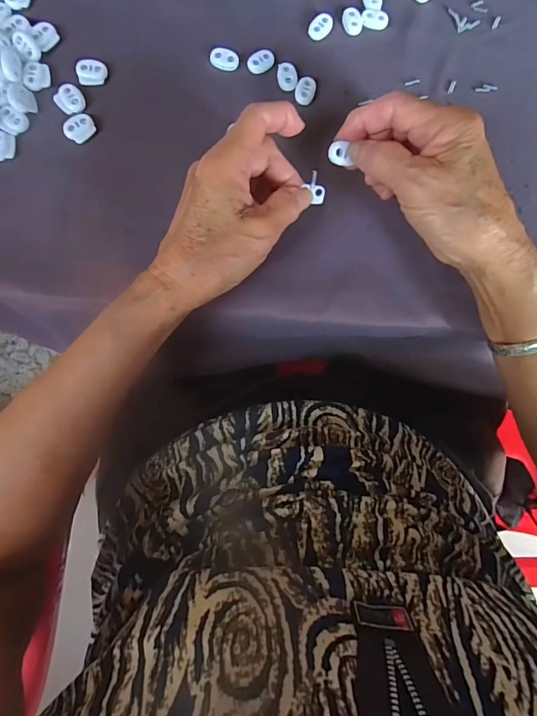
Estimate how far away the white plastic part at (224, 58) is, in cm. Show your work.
Edges: (209, 60), (239, 60)
Real size ≈ 2.4 cm
Size in pixels = 239 − 209 = 30 px
Focal length ≈ 410 px
Depth = focal length × real size ÷ size in pixels = 410 × 2.4 ÷ 30 = 32.8 cm
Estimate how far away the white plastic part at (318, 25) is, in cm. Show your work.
Edges: (320, 13), (320, 41)
Real size ≈ 2.3 cm
Size in pixels = 41 − 13 = 28 px
Depth = focal length × real size ÷ size in pixels = 410 × 2.3 ÷ 28 = 33.7 cm
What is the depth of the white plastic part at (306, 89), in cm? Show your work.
Edges: (305, 76), (305, 106)
Real size ≈ 2.4 cm
Size in pixels = 106 − 76 = 30 px
Depth = focal length × real size ÷ size in pixels = 410 × 2.4 ÷ 30 = 32.8 cm
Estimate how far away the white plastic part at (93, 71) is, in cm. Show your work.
Edges: (75, 72), (108, 72)
Real size ≈ 2.5 cm
Size in pixels = 108 − 75 = 33 px
Depth = focal length × real size ÷ size in pixels = 410 × 2.5 ÷ 33 = 31.1 cm
